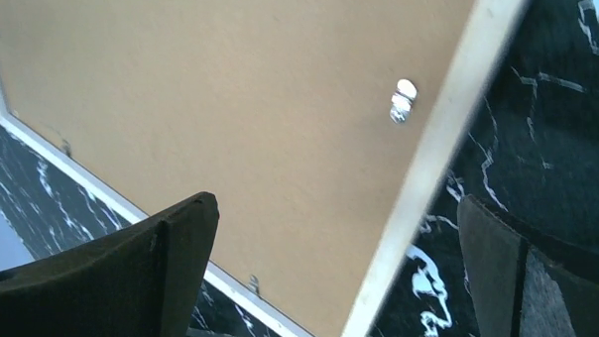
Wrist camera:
From the jaws, how far left or right is the brown backing at x=215, y=33? 2.9 inches left.
How far forward until the jaws are level with the brown backing at x=215, y=33? About 5.2 inches.
